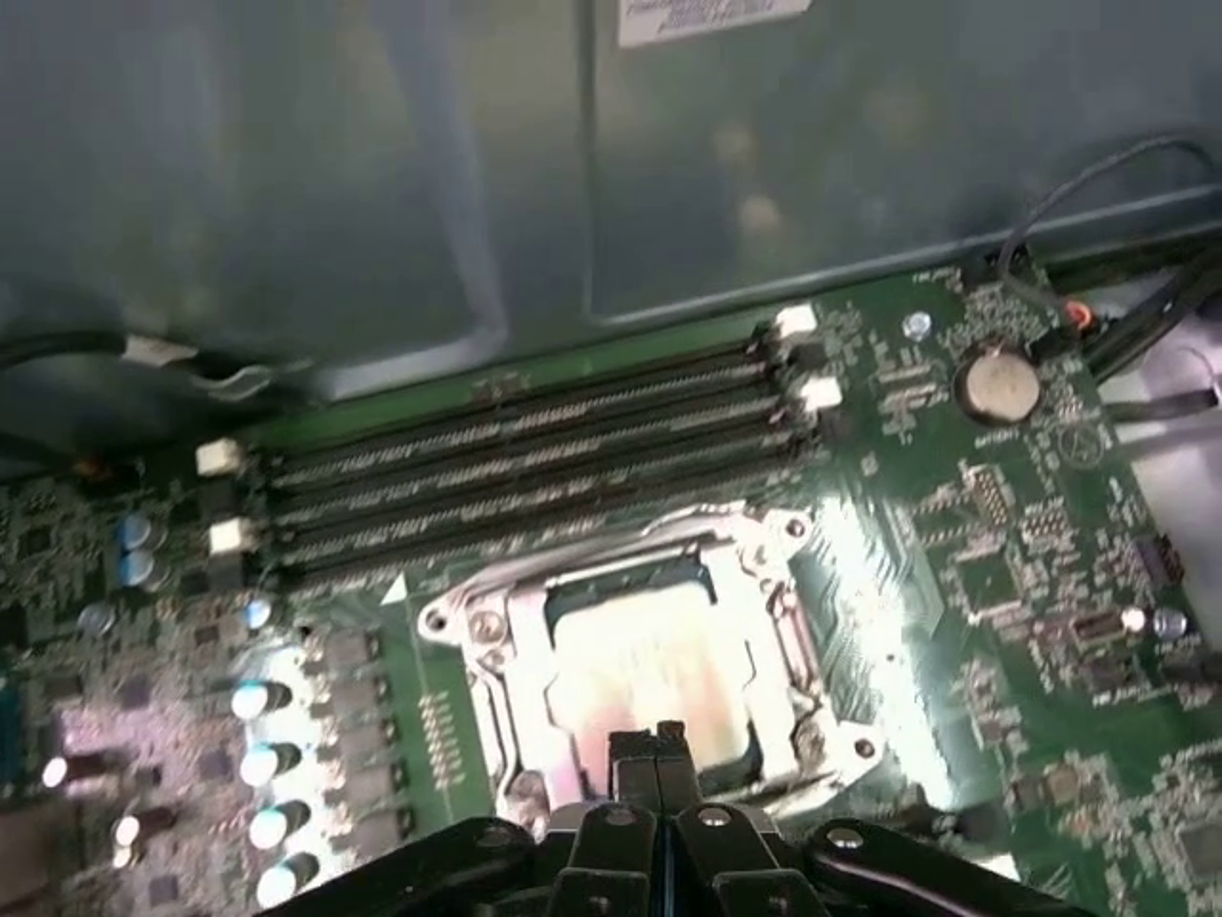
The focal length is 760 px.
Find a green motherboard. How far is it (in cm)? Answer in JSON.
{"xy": [955, 554], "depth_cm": 19.7}
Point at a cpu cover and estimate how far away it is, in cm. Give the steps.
Pixel: (793, 652)
Edge pixels: (480, 736), (812, 639)
Size in pixels = sqrt((812 - 480)^2 + (736 - 639)^2) = 346 px
Real size ≈ 8.3 cm
Depth = focal length * real size / size in pixels = 760 * 8.3 / 346 = 18.2 cm
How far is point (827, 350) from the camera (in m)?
0.211
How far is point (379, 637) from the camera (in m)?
0.188
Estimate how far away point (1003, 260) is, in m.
0.202
